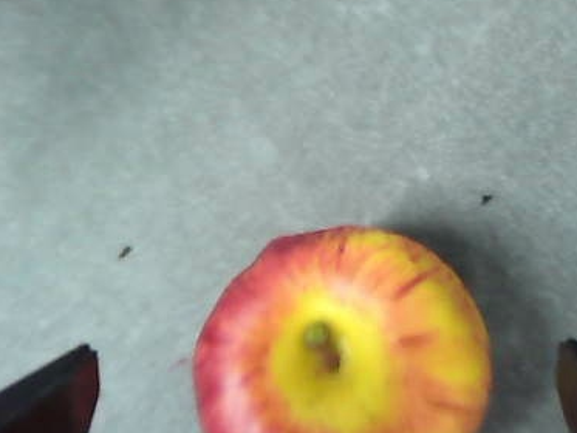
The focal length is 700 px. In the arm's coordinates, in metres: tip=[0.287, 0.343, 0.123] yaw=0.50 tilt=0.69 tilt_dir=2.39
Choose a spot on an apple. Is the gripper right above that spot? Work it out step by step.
Apple: at (344, 370)
Spot straight below the gripper: (366, 370)
Error right in the picture ≈ -0.005 m
Error up in the picture ≈ -0.001 m
Picture right, in the arm's axes = (cos(yaw), sin(yaw)) = (cos(0.50), sin(0.50)) = (0.878, 0.479)
Picture up, in the arm's axes = (-sin(yaw), cos(yaw)) = (-0.479, 0.878)
Move = error right × picture right + error up × picture up = -0.005 × (0.878, 0.479) + (-0.001) × (-0.479, 0.878) = (-0.004, -0.003) m
Goal = tip + move = (0.287, 0.343) + (-0.004, -0.003) = (0.283, 0.340) m
Distance to move = √((-0.004)² + (-0.003)²) = 0.005 m
Lined up (within 0.02 m)? 0.005 < 0.02, so yes
